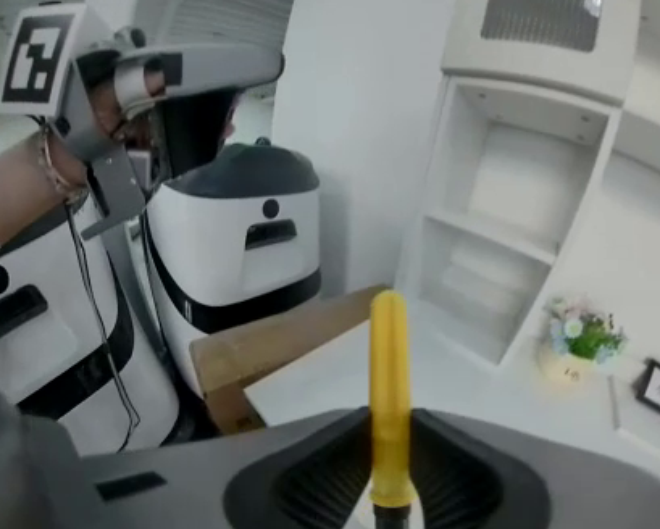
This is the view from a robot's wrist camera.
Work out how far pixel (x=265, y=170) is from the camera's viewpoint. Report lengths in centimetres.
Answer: 64.1 centimetres
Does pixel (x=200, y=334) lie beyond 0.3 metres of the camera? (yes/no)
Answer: yes
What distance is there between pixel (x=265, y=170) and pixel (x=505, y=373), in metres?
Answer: 0.748 metres
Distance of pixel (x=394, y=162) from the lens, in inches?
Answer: 29.3 inches
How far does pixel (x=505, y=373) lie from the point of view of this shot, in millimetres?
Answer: 373 millimetres
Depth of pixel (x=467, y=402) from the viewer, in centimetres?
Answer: 32.6 centimetres
